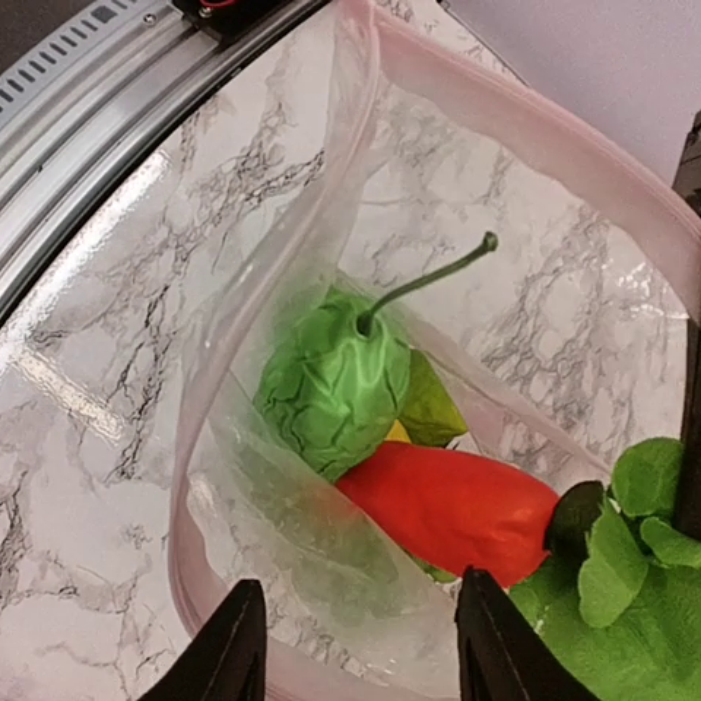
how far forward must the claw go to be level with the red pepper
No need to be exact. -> Approximately 54 millimetres.
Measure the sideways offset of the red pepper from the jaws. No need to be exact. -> 34 millimetres to the right.
